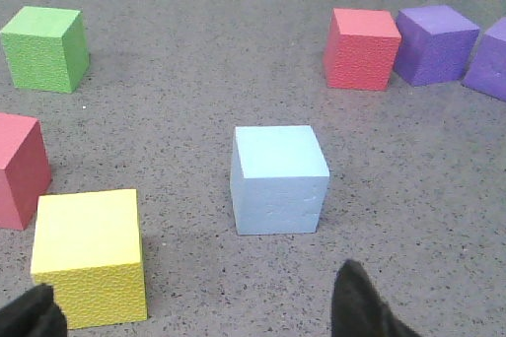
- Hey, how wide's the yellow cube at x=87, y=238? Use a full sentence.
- The yellow cube at x=87, y=238 is approximately 2.3 in in width.
